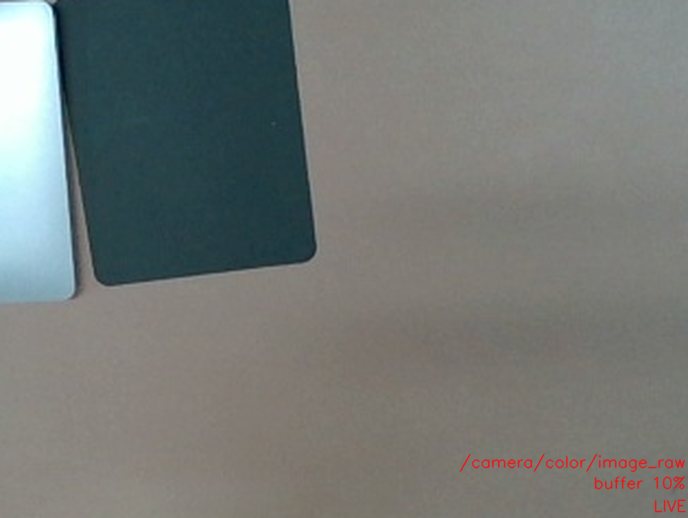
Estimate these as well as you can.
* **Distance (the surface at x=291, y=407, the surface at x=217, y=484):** 8.4 centimeters
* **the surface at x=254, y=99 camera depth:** 59.4 centimeters
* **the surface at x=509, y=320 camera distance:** 64.6 centimeters
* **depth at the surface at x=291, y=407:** 63.8 centimeters
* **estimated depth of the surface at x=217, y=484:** 64.2 centimeters
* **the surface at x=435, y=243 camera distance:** 62.9 centimeters
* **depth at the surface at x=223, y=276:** 61.5 centimeters
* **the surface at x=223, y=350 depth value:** 62.5 centimeters
